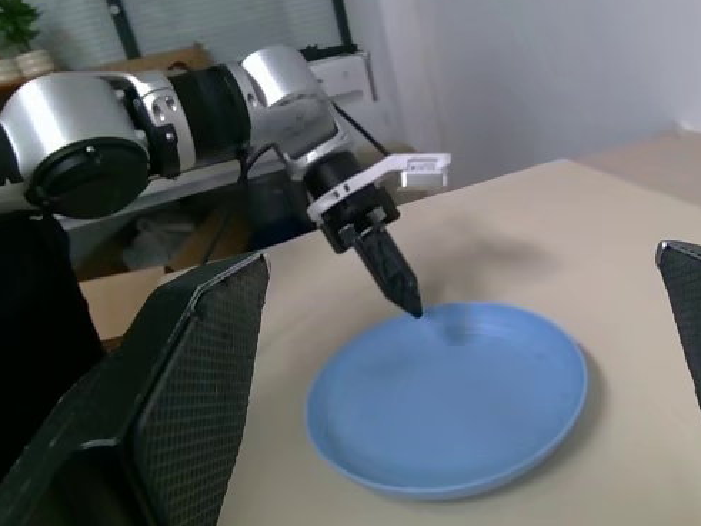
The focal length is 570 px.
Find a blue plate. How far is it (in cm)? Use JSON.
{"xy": [440, 406], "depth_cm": 37.6}
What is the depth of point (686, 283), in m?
0.09
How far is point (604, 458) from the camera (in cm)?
31.5
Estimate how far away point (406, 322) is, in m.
0.45
